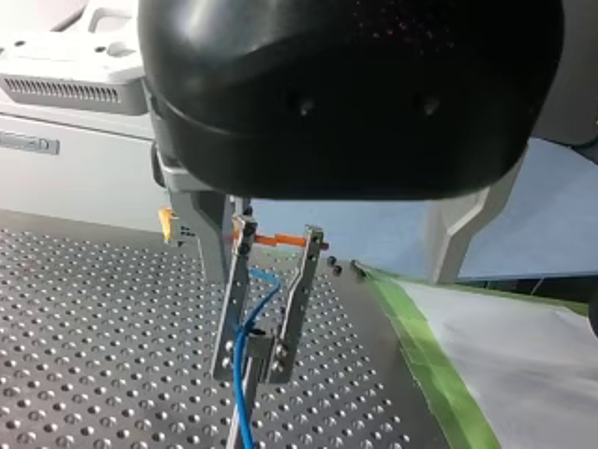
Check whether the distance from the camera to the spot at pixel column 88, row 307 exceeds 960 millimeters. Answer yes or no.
no
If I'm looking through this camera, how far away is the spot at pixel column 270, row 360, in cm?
22
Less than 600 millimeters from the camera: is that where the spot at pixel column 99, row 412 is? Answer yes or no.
yes
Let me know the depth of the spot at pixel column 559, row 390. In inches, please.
20
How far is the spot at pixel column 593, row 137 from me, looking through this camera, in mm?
1106
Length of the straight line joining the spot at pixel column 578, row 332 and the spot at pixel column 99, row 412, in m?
0.57
